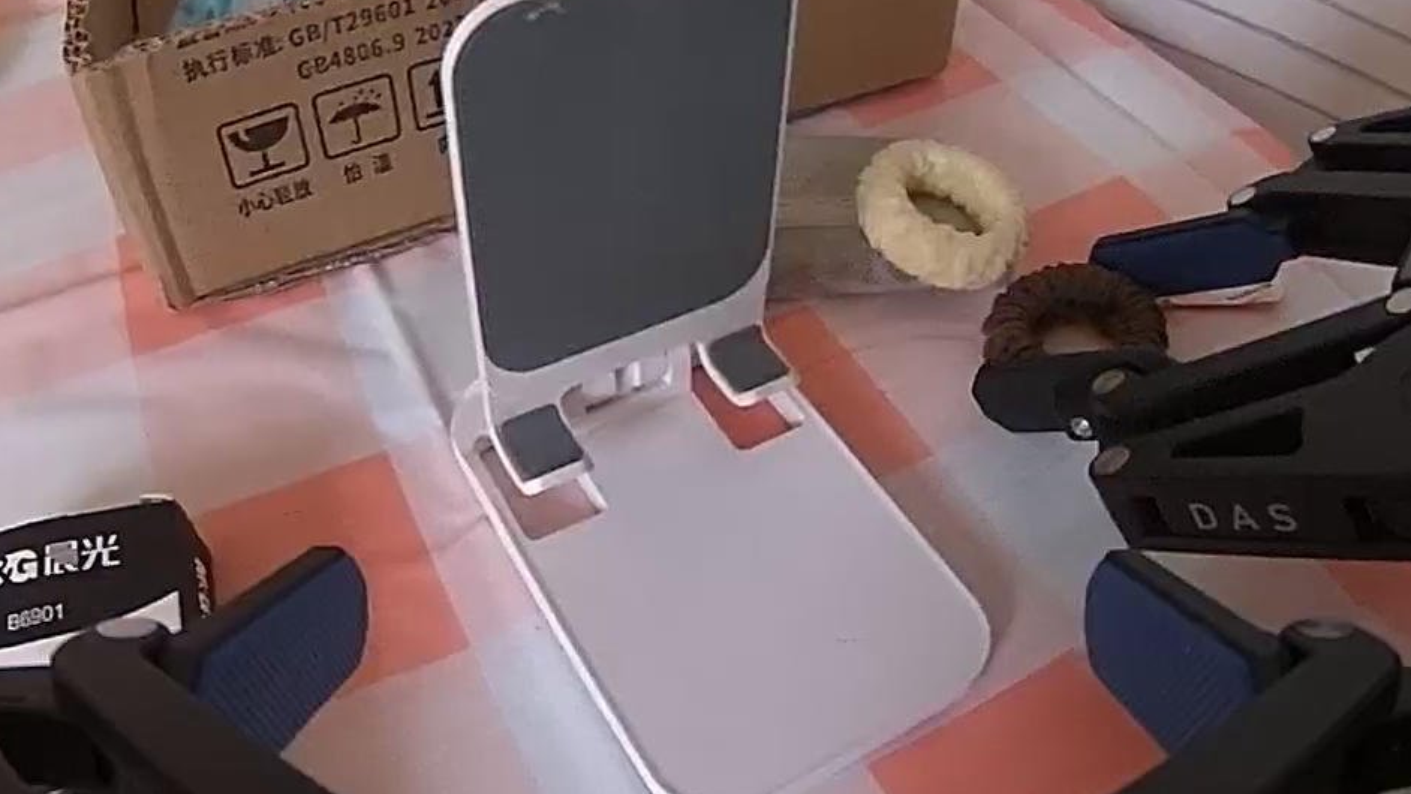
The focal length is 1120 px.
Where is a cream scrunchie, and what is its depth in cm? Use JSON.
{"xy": [950, 258], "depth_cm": 25.7}
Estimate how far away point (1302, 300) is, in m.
0.285
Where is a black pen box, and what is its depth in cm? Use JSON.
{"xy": [2, 596], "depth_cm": 18.0}
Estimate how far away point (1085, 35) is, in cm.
38.4
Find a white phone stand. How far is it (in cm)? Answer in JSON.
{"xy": [751, 610], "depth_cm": 21.1}
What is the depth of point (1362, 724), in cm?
7.6
